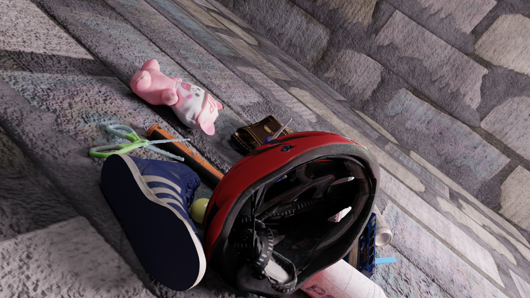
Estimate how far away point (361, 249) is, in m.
0.703
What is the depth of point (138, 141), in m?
0.632
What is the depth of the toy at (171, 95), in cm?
86.3
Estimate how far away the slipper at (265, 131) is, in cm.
100.4
